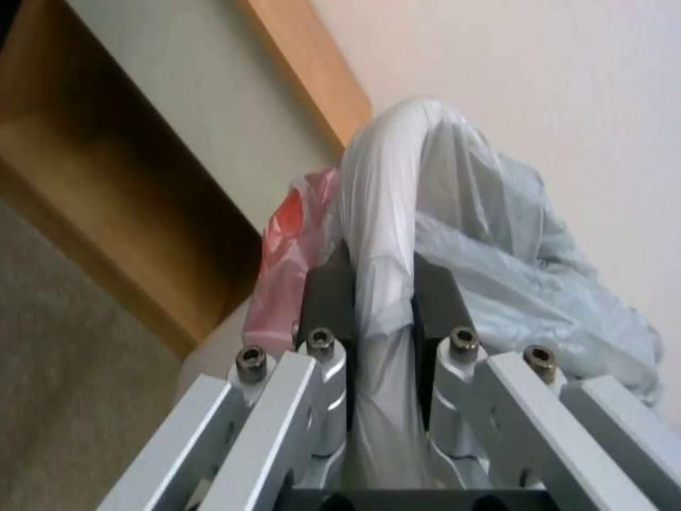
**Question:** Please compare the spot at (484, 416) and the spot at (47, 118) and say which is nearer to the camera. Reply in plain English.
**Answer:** The nearer one is the spot at (484, 416).

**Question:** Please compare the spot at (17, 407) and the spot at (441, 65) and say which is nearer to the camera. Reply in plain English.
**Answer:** The nearer one is the spot at (17, 407).

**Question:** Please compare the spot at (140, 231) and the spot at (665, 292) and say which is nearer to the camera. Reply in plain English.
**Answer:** The nearer one is the spot at (140, 231).

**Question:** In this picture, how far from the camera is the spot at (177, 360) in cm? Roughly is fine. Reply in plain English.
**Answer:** Estimated at 63 cm.

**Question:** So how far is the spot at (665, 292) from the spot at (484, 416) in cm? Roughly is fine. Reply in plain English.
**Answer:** Somewhere around 108 cm.

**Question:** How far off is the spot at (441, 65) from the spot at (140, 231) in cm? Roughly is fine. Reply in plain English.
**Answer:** My estimate is 61 cm.

